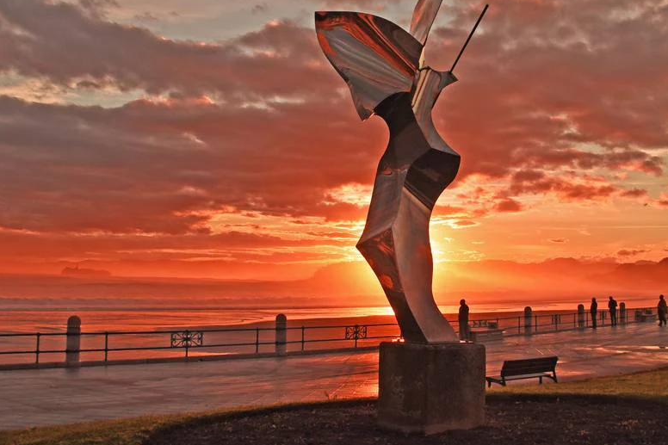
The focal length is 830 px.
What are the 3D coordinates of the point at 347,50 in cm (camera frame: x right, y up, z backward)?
(17, 217, -1032)

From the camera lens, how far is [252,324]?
2495 inches

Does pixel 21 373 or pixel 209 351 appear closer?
pixel 21 373

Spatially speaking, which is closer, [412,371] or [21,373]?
[412,371]

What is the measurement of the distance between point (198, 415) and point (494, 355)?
16112mm

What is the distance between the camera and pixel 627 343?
1212 inches

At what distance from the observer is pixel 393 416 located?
9.87 m

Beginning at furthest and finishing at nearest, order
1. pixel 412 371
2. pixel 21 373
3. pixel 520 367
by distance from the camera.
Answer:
pixel 21 373
pixel 520 367
pixel 412 371

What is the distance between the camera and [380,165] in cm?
1076

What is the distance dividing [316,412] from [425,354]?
2853mm

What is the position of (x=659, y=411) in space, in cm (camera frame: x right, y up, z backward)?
(455, -265, -1132)

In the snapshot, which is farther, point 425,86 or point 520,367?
point 520,367

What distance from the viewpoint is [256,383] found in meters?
18.8

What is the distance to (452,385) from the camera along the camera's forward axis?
31.9 ft

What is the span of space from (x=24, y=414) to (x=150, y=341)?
29.5 meters

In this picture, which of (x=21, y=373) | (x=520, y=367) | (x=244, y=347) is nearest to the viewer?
(x=520, y=367)

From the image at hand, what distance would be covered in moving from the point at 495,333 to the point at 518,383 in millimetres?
17139

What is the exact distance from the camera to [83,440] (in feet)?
32.3

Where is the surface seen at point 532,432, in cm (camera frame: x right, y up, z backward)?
(235, -248, -975)

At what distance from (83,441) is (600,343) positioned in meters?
24.6

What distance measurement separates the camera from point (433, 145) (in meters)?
10.2

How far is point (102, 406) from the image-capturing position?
15.2 meters

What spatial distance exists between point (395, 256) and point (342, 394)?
6502 millimetres
